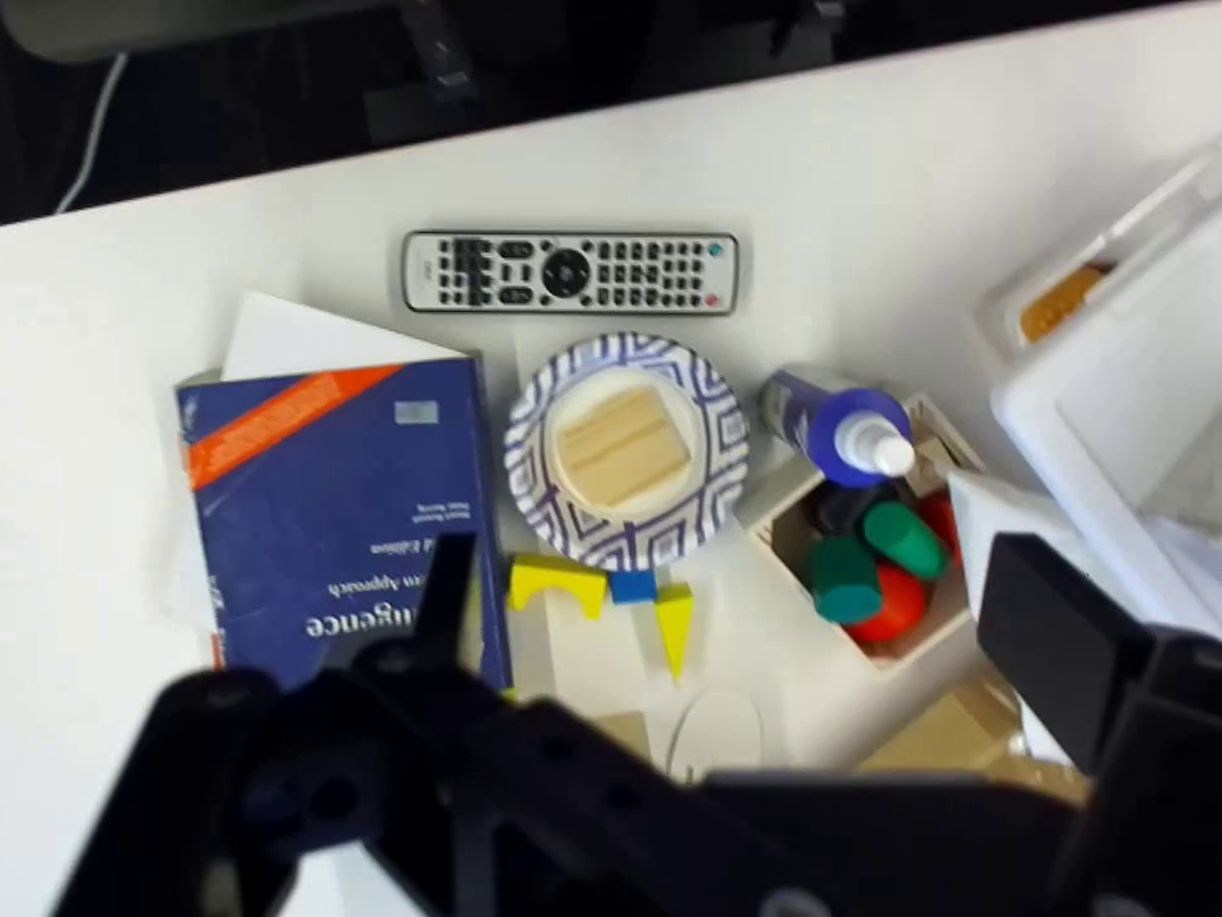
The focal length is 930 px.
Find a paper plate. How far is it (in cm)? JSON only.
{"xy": [726, 446], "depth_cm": 58.2}
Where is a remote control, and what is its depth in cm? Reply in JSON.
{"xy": [573, 273], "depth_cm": 58.8}
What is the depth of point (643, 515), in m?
0.606
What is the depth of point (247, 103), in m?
1.345
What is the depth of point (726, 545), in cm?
62.6
